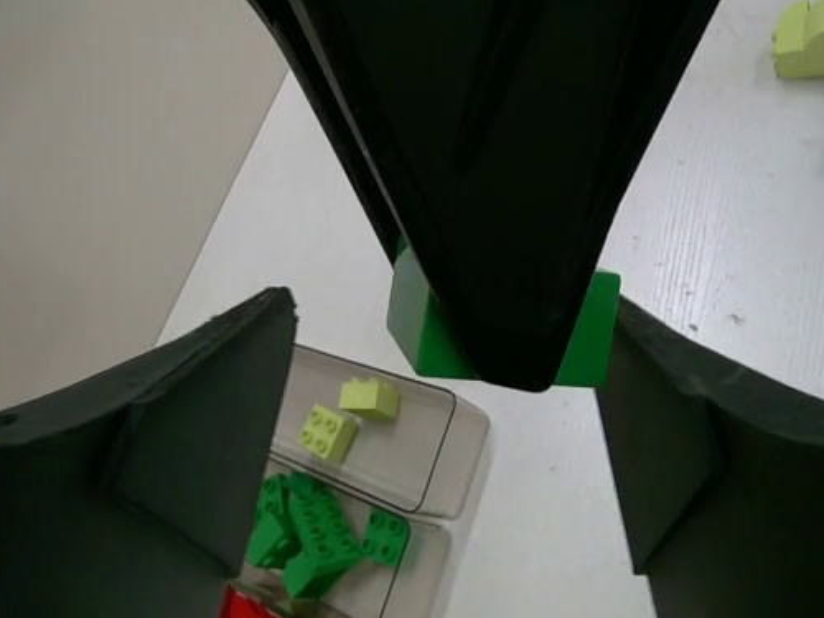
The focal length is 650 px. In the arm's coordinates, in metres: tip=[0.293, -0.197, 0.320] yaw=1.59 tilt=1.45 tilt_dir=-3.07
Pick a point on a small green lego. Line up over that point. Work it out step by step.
Small green lego: pixel (386, 536)
Going straight down, the gripper lands at: (668, 499)
Offset right in the image ≈ -0.181 m
Offset up in the image ≈ -0.013 m
Image right, in the arm's axes = (cos(yaw), sin(yaw)) = (cos(1.59), sin(1.59)) = (-0.019, 1.000)
Image up, in the arm's axes = (-sin(yaw), cos(yaw)) = (-1.000, -0.019)
Move = offset right × image right + offset up × image up = -0.181 × (-0.019, 1.000) + (-0.013) × (-1.000, -0.019) = (0.016, -0.181) m
Goal = tip + move = (0.293, -0.197) + (0.016, -0.181) = (0.309, -0.378) m
Length of the move = √(0.016² + (-0.181)²) = 0.182 m
Already lined up (within 0.02 m)? 0.182 ≥ 0.02, so no
